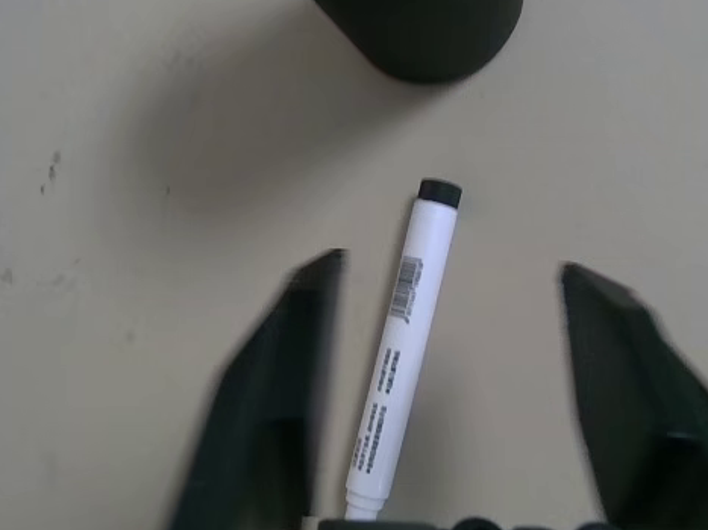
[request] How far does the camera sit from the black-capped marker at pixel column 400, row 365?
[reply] Depth: 181 mm.
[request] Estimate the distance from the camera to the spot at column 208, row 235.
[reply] About 219 mm.
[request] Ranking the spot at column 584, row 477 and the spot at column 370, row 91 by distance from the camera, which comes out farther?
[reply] The spot at column 370, row 91 is farther.
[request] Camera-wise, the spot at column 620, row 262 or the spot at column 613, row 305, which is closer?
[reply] The spot at column 613, row 305 is nearer.
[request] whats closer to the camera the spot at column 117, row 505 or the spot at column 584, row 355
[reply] The spot at column 584, row 355 is nearer.
